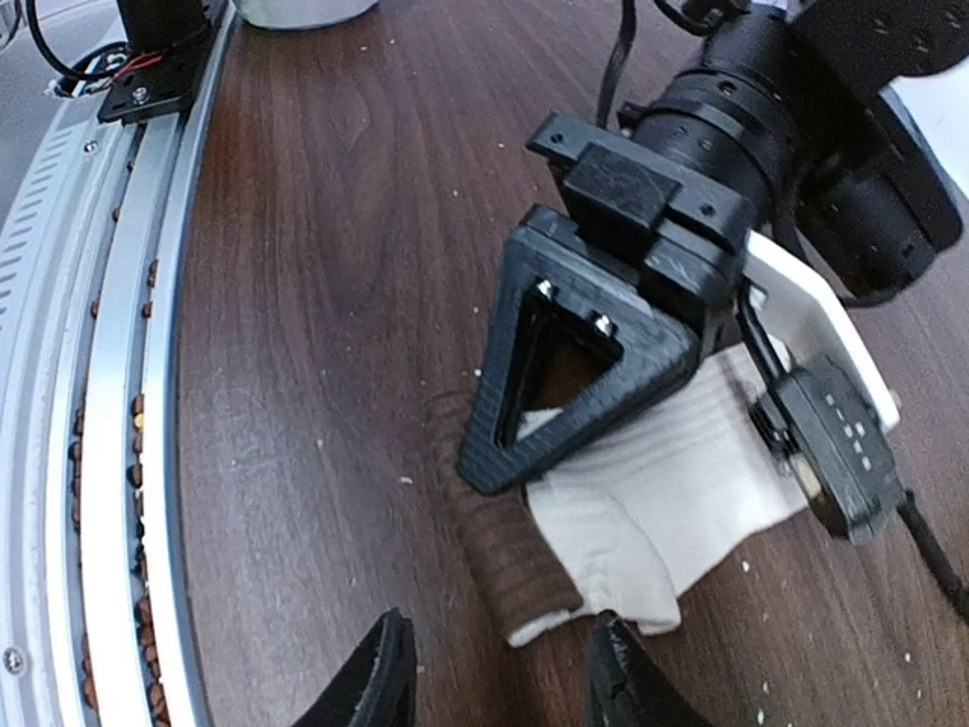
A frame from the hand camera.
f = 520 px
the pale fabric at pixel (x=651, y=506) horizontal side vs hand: right
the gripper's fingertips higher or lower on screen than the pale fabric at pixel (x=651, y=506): lower
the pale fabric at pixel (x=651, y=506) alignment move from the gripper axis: right by 0.056 m / down by 0.032 m
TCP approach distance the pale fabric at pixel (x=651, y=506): 0.078 m
